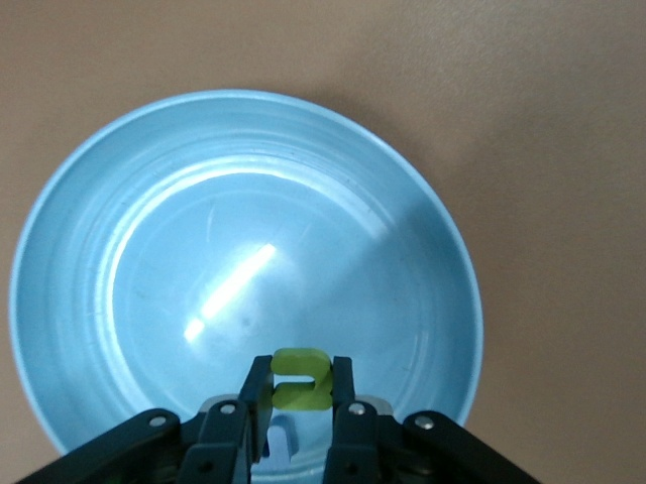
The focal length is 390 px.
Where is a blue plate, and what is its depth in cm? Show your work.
Location: (120, 203)
Opposite edges: (10, 281), (465, 248)
Span in pixels = √((465 - 10)² + (281 - 248)²) = 456 px
Real span ≈ 18.8 cm
Distance from the camera = focal length × real span / span in pixels = 390 × 18.8 / 456 = 16.1 cm
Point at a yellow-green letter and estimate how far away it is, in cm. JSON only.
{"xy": [302, 360], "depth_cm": 14.2}
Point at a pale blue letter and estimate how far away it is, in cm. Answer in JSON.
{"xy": [281, 443], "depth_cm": 18.5}
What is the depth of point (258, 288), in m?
0.180
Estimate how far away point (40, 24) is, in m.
0.175
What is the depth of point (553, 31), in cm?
15.9
